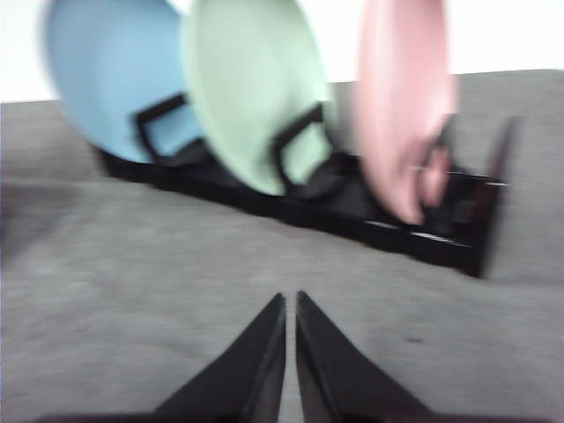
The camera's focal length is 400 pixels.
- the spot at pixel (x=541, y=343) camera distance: 23.8 cm
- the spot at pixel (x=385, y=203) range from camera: 27.4 cm
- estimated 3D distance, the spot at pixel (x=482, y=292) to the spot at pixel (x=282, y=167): 18.0 cm
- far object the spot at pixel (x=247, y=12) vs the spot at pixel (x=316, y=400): the spot at pixel (x=247, y=12)
